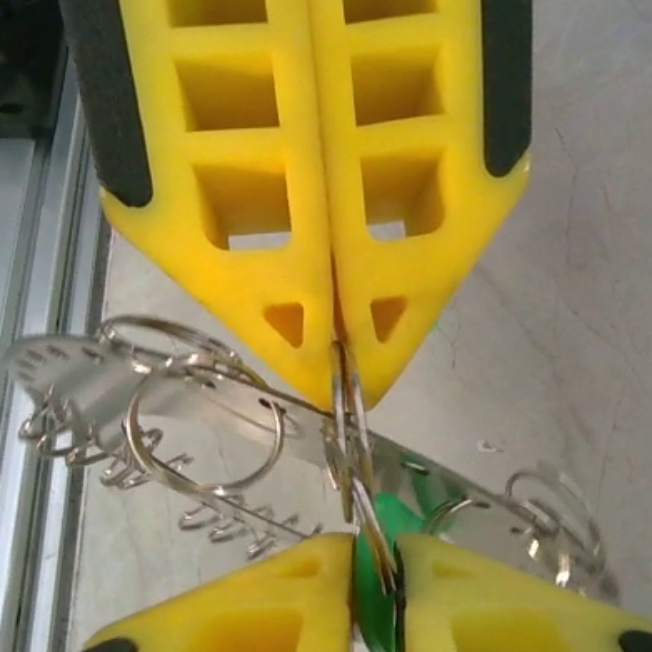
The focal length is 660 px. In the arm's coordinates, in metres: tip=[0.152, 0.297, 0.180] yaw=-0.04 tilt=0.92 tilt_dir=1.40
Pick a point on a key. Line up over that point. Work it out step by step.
Key: pixel (372, 592)
Spot straight below the gripper: (374, 569)
Gap right in the picture ≈ -0.002 m
Gap up in the picture ≈ -0.004 m
Picture right, in the arm's axes = (cos(yaw), sin(yaw)) = (cos(-0.04), sin(-0.04)) = (0.999, -0.040)
Picture up, in the arm's axes = (-sin(yaw), cos(yaw)) = (0.040, 0.999)
Move = gap right · picture right + gap up · picture up = -0.002 · (0.999, -0.040) + (-0.004) · (0.040, 0.999) = (-0.002, -0.004) m
Goal = tip + move = (0.152, 0.297) + (-0.002, -0.004) = (0.150, 0.293) m
Length of the move = √((-0.002)² + (-0.004)²) = 0.004 m
Lined up before the move (within 0.02 m)? 0.004 < 0.02, so yes
